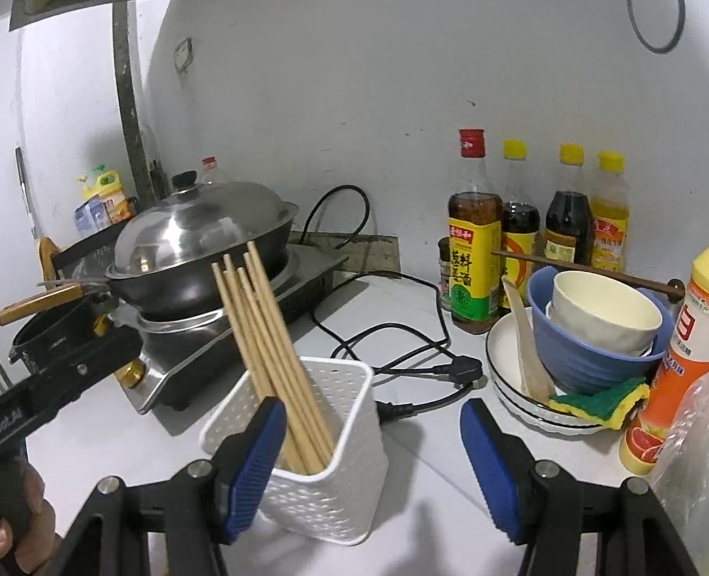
Input: checking depth order, the white holder near [326, 476] or the tabletop near [420, 527] nearer the camera?
Output: white holder
Input: Less than 30 centimetres between the lens and the point at [126, 342]?
Output: Yes.
Input: i need the depth for the point at [276, 410]
(in centimetres) Just the number.
Output: 10.5
